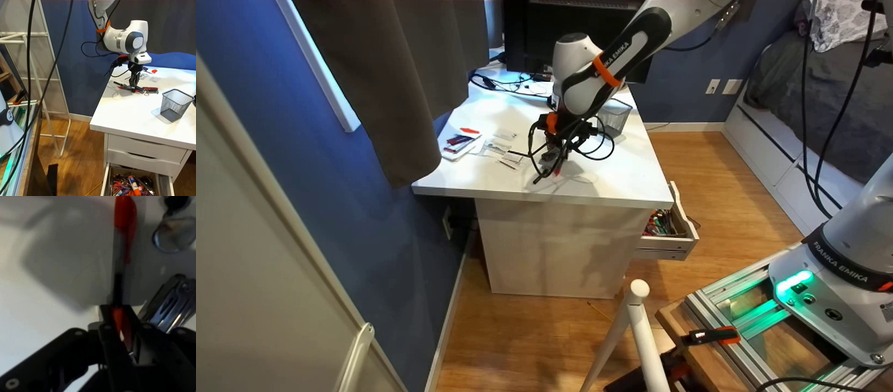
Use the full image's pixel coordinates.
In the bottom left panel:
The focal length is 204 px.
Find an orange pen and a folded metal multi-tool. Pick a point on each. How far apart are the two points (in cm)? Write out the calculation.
Orange pen: pixel (119, 251), depth ≈ 15.2 cm
Folded metal multi-tool: pixel (175, 301), depth ≈ 15.8 cm
Offset across the image ≈ 5.8 cm
Depth offset = 15.8 - 15.2 = 0.6 cm
Straight-line distance = √(offset across the image² + depth offset²) = √(5.8² + 0.6²) = 5.8 cm
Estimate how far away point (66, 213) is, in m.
0.146
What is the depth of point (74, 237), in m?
0.154
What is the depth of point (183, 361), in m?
0.089
